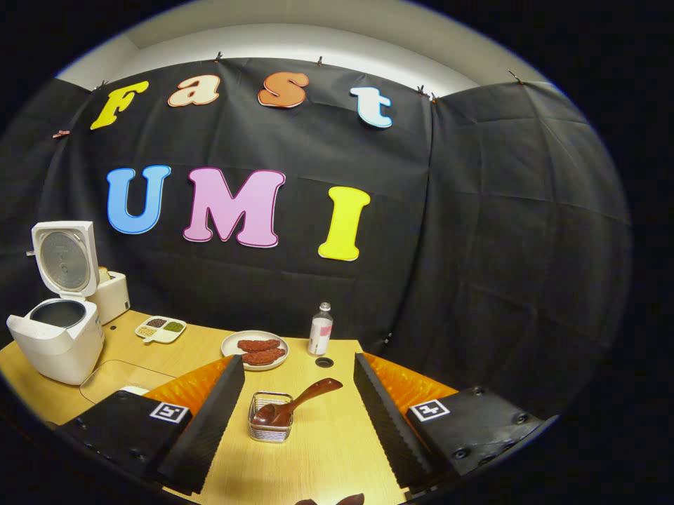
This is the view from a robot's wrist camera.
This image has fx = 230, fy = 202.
Measured from the camera, the point at <455, 358> is 0.656 m away.
The distance from the point at <160, 207> to the point at <319, 236> is 0.616 m.
The camera depth at the point at <319, 236> is 0.796 m.
